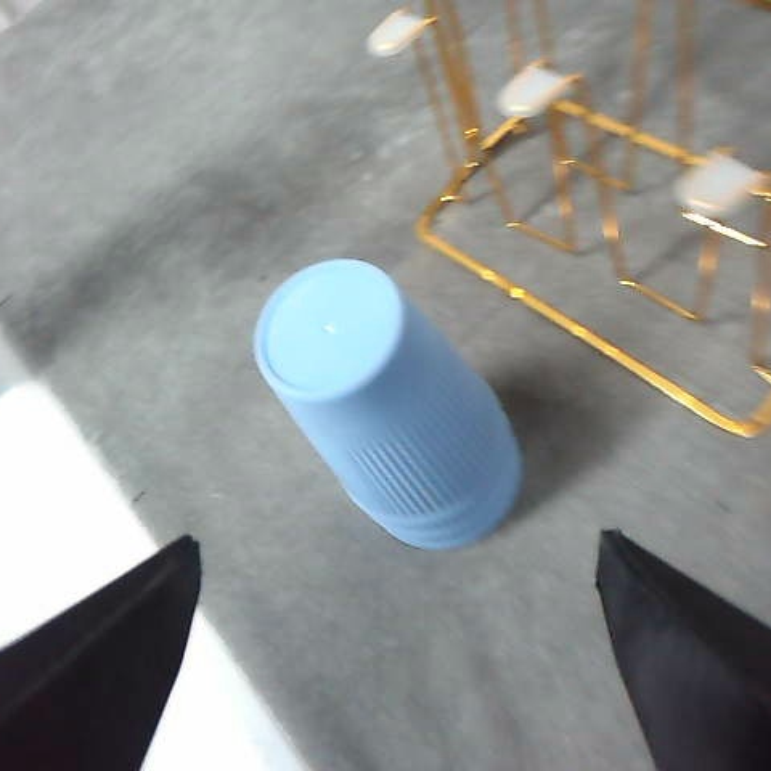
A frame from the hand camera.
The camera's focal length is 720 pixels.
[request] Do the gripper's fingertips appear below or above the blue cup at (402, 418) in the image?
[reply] The gripper's fingertips appear below the blue cup at (402, 418) in the image.
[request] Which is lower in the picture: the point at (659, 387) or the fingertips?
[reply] In the picture, the fingertips appear lower than the point at (659, 387).
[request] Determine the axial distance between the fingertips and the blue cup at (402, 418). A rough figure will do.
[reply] About 6 in, forward only.
